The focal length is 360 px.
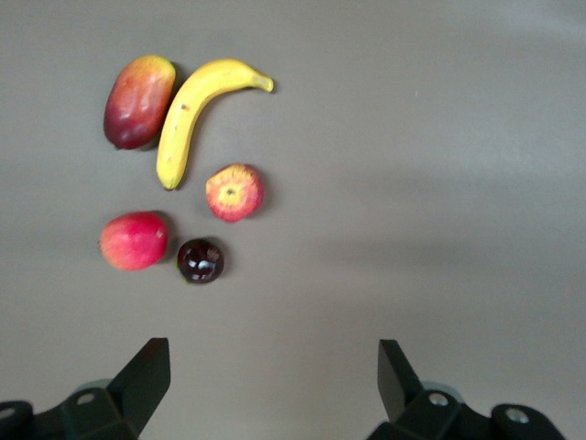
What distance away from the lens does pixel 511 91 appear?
447 millimetres

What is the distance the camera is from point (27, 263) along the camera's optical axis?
50.3 cm

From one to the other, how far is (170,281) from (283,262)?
163 mm

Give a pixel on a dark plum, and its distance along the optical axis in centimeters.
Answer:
(200,260), 44.6 centimeters

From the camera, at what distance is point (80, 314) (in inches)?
20.31

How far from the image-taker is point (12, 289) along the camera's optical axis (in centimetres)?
51.0

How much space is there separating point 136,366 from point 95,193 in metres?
0.431

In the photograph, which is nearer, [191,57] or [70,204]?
[191,57]

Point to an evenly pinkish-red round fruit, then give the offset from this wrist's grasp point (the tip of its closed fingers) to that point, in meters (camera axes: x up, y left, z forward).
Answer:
(134,239), offset (0.043, 0.186, 0.264)

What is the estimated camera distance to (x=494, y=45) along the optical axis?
0.439 metres

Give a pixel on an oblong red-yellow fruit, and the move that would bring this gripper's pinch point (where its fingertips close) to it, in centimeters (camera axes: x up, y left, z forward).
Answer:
[139,101], offset (20.6, 17.2, 24.8)

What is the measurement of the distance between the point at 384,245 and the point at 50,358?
52.1cm

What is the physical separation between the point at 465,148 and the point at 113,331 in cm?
55.7

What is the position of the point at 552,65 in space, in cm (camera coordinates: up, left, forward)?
(19.8, -32.2, 44.1)

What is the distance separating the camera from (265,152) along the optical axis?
1.540ft

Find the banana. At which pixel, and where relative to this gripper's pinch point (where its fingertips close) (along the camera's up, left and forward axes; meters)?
(198, 111), offset (0.200, 0.110, 0.270)

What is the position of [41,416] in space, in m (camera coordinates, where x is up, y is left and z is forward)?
(-0.056, 0.074, 0.103)

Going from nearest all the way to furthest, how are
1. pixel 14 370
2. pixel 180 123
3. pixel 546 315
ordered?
pixel 180 123
pixel 546 315
pixel 14 370

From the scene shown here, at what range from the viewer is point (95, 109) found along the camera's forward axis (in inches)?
18.29

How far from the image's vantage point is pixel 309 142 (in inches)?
18.32

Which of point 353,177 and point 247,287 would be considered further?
point 247,287
